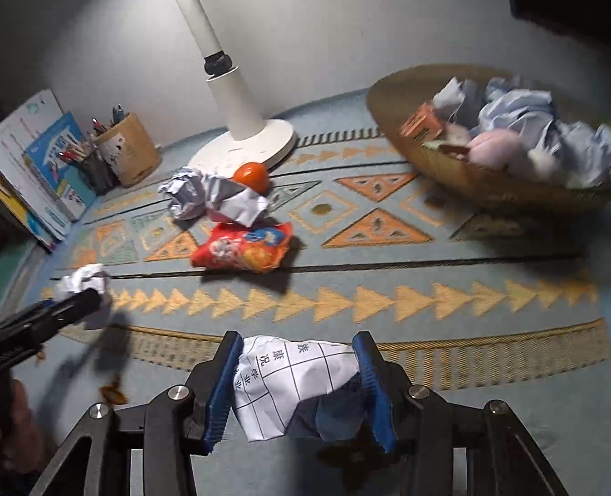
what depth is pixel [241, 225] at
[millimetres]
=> Estimated at 229 millimetres.
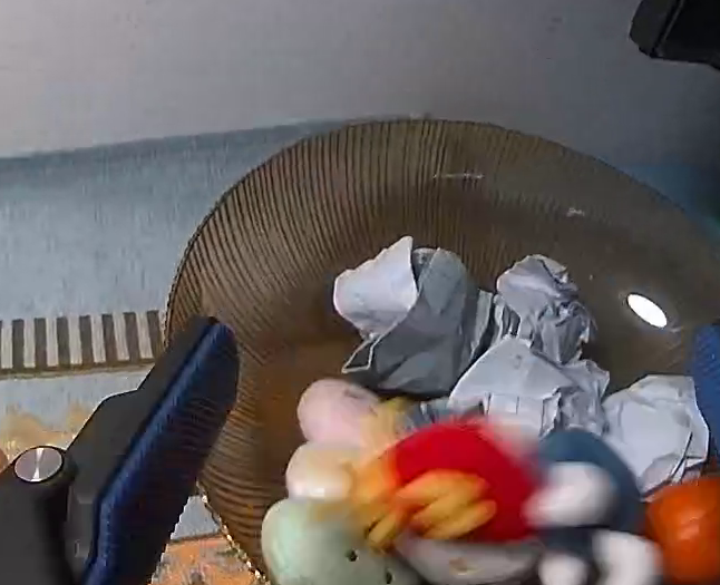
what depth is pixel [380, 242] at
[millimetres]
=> Estimated at 327 millimetres.
